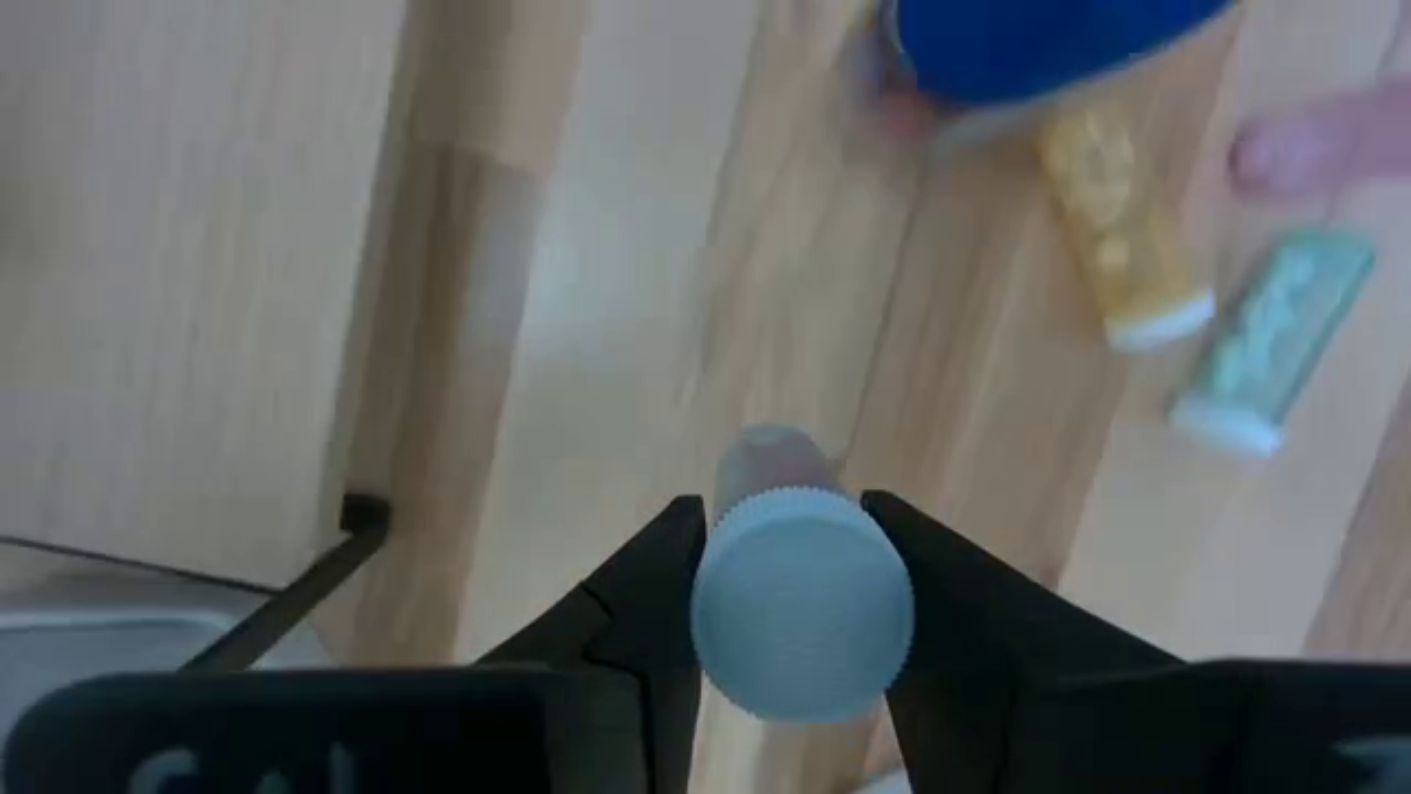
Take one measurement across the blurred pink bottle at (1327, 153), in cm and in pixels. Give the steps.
Physical size ≈ 2.8 cm
Edge pixels: (1313, 102), (1339, 196)
Apparent size = √((1339 − 1313)² + (196 − 102)²) = 98 px
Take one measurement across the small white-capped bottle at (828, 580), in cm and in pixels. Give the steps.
Physical size ≈ 2.3 cm
Edge pixels: (702, 561), (911, 593)
Apparent size = √((911 − 702)² + (593 − 561)²) = 211 px
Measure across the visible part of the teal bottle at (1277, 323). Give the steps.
Physical size ≈ 7.1 cm
Edge pixels: (1215, 443), (1327, 229)
Apparent size = √((1327 − 1215)² + (443 − 229)²) = 242 px
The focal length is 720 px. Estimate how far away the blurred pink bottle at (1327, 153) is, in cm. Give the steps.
Depth = focal length × physical size ÷ apparent size = 720 × 2.8 ÷ 98 = 20.6 cm
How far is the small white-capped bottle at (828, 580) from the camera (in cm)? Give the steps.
Depth = focal length × physical size ÷ apparent size = 720 × 2.3 ÷ 211 = 7.8 cm
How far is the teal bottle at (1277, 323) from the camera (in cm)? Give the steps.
Depth = focal length × physical size ÷ apparent size = 720 × 7.1 ÷ 242 = 21.1 cm
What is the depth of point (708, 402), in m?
0.205
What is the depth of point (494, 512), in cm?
20.5
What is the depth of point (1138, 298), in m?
0.190
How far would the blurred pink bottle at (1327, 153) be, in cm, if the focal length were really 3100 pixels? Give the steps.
Depth = focal length × physical size ÷ apparent size = 3100 × 2.8 ÷ 98 = 88.6 cm
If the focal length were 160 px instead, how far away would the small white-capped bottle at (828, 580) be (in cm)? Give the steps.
Depth = focal length × physical size ÷ apparent size = 160 × 2.3 ÷ 211 = 1.7 cm
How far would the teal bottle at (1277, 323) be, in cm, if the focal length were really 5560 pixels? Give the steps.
Depth = focal length × physical size ÷ apparent size = 5560 × 7.1 ÷ 242 = 163.1 cm
